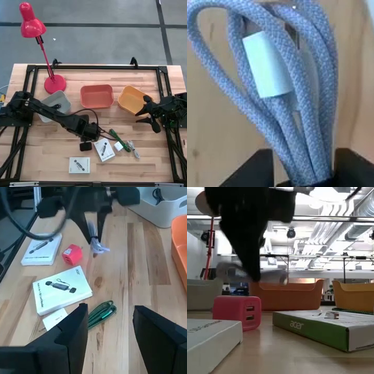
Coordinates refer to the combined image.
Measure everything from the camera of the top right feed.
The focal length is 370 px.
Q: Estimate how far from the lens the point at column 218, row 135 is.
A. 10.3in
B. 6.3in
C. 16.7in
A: B
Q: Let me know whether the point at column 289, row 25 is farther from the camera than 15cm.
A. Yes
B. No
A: B
